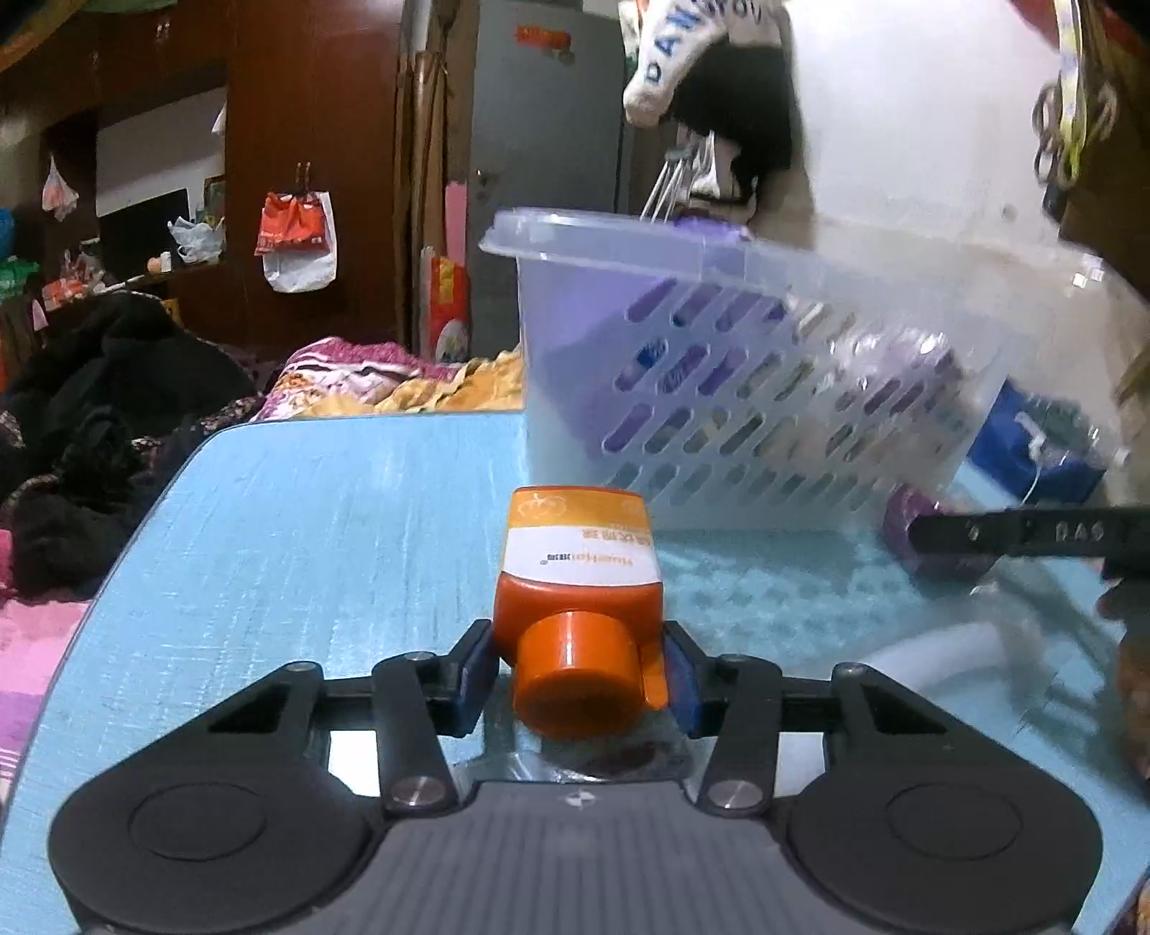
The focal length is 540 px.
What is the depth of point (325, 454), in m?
0.280
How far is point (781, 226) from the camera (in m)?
1.229
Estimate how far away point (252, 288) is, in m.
1.900
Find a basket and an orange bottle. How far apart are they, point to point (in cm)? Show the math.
Basket: at (716, 375), depth ≈ 20.2 cm
Orange bottle: at (581, 585), depth ≈ 13.7 cm
Offset across the image ≈ 9.1 cm
Depth offset = 20.2 − 13.7 = 6.5 cm
Straight-line distance = √(offset across the image² + depth offset²) = √(9.1² + 6.5²) = 11.2 cm
